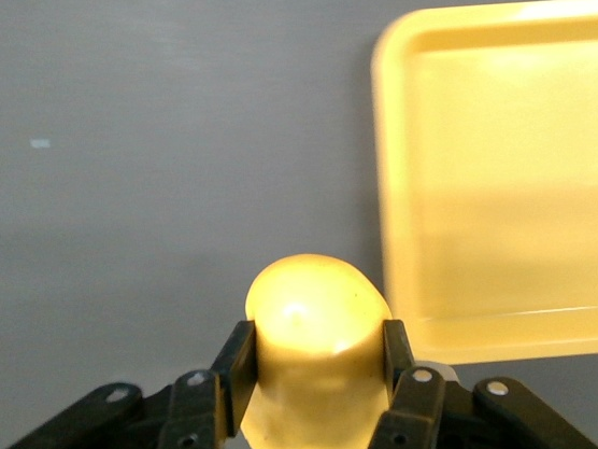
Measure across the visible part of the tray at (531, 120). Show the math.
True size ≈ 25.4 cm
Edges: (528, 2), (549, 355)
Size in pixels = √((549 − 528)² + (355 − 2)²) = 354 px
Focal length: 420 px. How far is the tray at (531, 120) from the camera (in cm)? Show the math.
Depth = focal length × true size / size in pixels = 420 × 25.4 / 354 = 30.1 cm
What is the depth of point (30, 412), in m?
0.362
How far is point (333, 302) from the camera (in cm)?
15.9
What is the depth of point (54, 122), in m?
0.314
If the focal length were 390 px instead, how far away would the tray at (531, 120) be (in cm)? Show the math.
Depth = focal length × true size / size in pixels = 390 × 25.4 / 354 = 28.0 cm
